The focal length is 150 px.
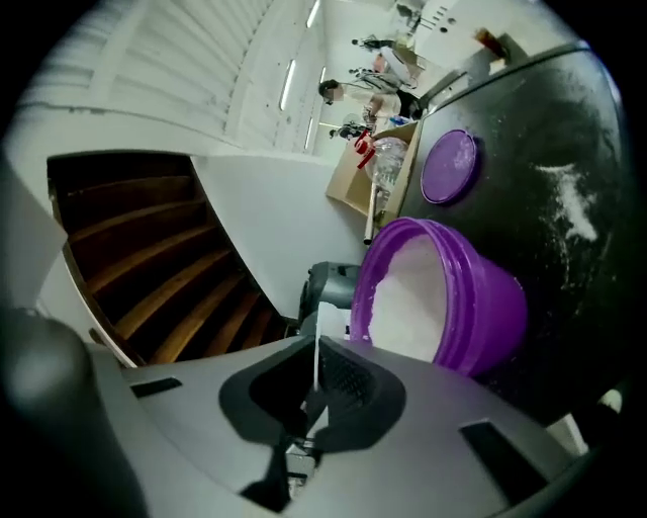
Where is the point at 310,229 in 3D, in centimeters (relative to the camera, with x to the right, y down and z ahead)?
(-8.0, -31.0, 139.4)

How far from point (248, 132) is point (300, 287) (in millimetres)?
2518

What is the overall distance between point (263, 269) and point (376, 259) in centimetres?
150.1

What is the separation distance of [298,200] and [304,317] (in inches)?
38.47

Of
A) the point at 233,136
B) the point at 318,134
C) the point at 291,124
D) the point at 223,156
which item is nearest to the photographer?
the point at 223,156

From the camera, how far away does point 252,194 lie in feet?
4.18

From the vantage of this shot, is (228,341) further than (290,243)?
No

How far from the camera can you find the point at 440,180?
24.3cm

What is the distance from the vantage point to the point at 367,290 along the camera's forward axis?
212 mm

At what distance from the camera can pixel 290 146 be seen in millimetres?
3454

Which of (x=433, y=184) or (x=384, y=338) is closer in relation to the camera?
(x=384, y=338)

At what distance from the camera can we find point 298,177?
1.23m

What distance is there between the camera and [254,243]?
1434 millimetres

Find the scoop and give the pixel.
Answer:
[316, 349]

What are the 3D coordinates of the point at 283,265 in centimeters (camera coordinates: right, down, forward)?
(-36.5, 3.0, 152.7)

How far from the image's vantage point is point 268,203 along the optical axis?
1309 millimetres

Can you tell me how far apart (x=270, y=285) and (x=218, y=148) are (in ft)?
5.33

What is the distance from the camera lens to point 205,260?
1.11m
